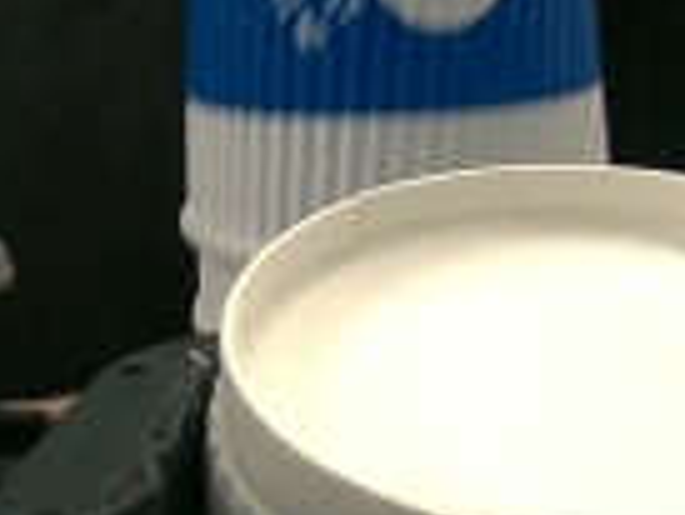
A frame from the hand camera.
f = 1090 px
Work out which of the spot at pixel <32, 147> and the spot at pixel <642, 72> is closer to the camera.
spot at pixel <32, 147>
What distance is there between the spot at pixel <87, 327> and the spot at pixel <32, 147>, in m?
0.23
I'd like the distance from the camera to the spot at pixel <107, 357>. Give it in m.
1.42
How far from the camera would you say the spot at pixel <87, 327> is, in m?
1.40
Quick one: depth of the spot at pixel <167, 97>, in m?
1.38
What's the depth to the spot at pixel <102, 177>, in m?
1.37
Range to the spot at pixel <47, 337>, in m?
1.38
